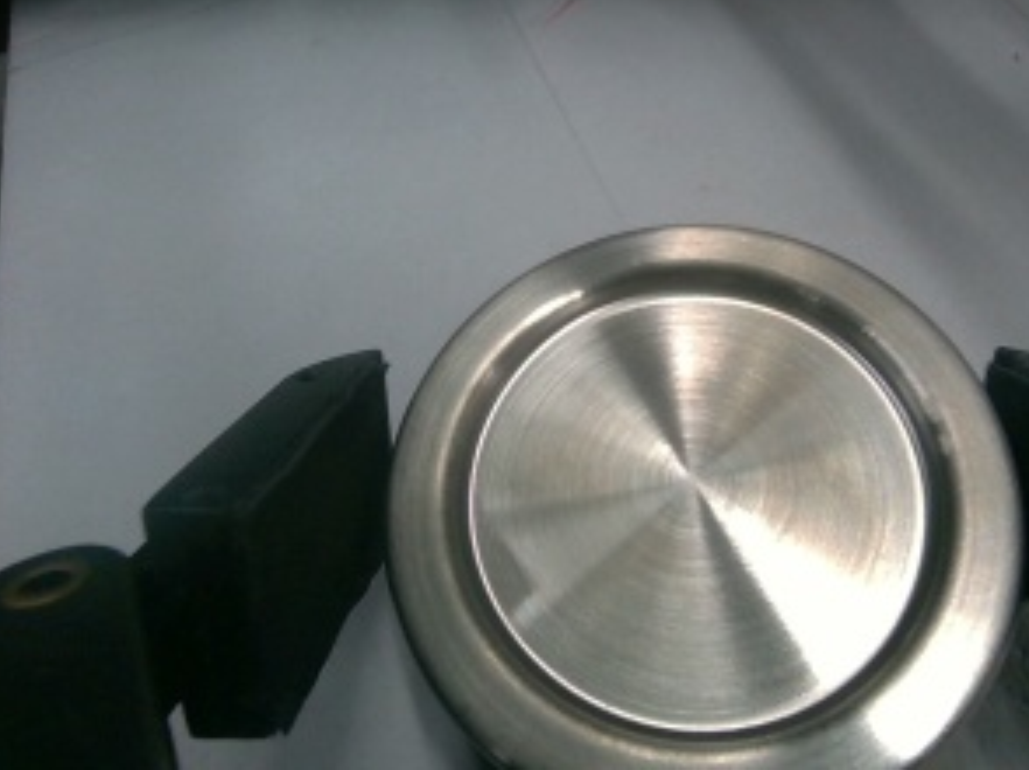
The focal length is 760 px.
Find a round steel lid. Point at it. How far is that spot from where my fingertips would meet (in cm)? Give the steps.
Where the fingertips would meet: at (674, 407), depth ≈ 11.2 cm
Round steel lid: at (705, 502), depth ≈ 7.6 cm
Ahead = object depth - fingertip depth = 7.6 - 11.2 = -3.6 cm
Right of the fingertips ≈ 0.0 cm
Down from the fingertips ≈ 0.7 cm
Distance = sqrt(ahead^2 + right^2 + down^2) = sqrt((-3.6)^2 + 0.0^2 + 0.7^2) = 3.7 cm
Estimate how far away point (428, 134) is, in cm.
14.6
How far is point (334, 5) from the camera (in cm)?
16.8
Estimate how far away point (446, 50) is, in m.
0.158
